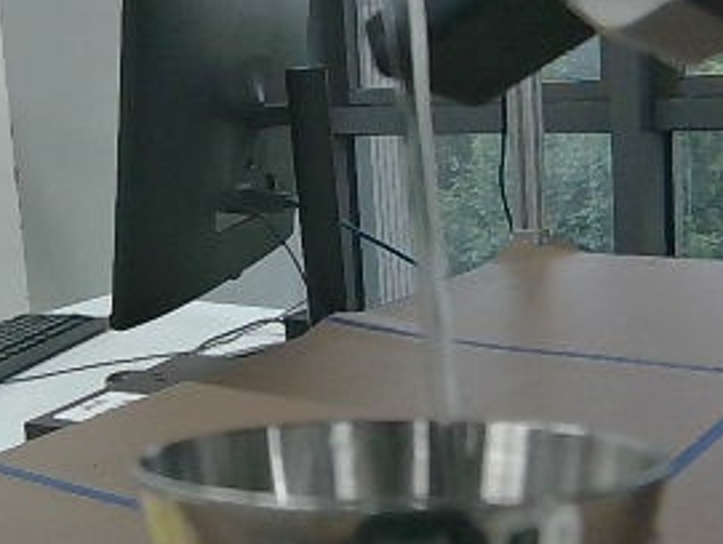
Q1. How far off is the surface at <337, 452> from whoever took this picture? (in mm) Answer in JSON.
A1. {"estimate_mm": 279}

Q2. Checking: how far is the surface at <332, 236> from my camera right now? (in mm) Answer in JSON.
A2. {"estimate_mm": 1238}

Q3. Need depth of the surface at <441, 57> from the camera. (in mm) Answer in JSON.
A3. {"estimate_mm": 161}

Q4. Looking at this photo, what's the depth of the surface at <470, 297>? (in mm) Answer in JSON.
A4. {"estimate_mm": 1223}

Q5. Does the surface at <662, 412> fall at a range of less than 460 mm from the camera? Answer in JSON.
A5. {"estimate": false}

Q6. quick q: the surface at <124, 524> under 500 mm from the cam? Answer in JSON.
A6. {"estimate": false}

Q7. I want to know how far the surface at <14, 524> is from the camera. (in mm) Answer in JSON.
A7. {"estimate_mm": 697}

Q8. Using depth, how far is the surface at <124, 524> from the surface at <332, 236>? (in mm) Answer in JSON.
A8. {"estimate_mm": 585}

